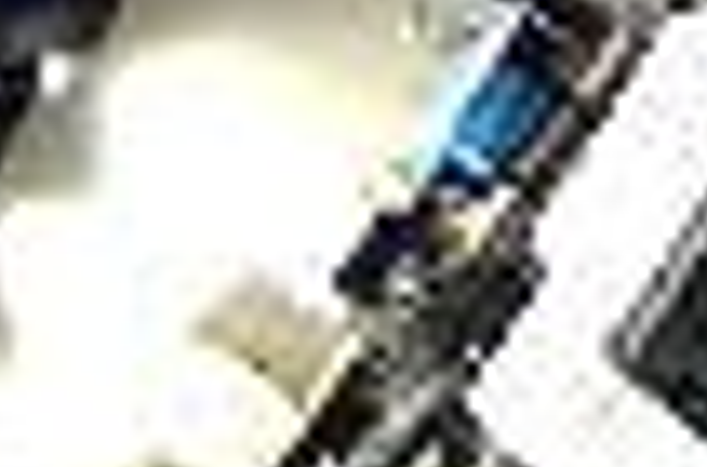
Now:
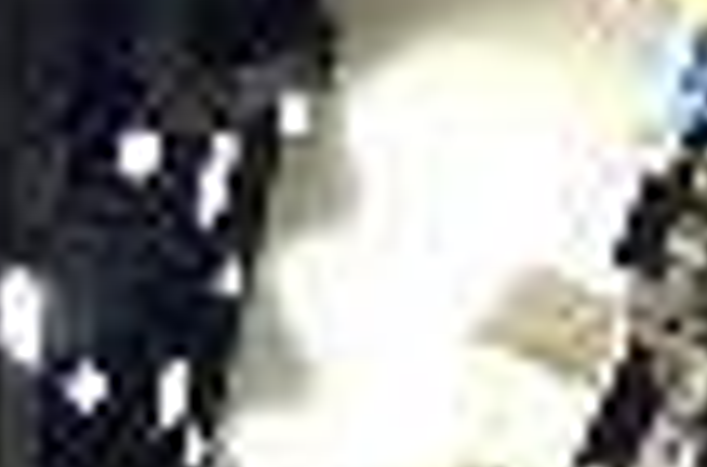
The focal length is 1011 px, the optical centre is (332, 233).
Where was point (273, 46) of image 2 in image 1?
[50, 0]
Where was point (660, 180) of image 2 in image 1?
[395, 215]
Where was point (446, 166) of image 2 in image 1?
[184, 165]
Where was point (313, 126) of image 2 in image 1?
[68, 90]
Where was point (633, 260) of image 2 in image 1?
[352, 287]
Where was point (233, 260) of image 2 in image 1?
out of view
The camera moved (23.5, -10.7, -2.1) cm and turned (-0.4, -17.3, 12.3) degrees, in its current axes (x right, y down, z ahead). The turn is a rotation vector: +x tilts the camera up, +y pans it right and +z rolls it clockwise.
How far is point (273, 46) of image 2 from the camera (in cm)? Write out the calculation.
Match in image 1: (50, 0)
Lens distortion: too large to triangulate
Depth by eye ≈ 655.3 cm
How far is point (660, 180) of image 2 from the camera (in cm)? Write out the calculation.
Match in image 1: (395, 215)
Lens distortion: too large to triangulate
Depth by eye ≈ 547.2 cm
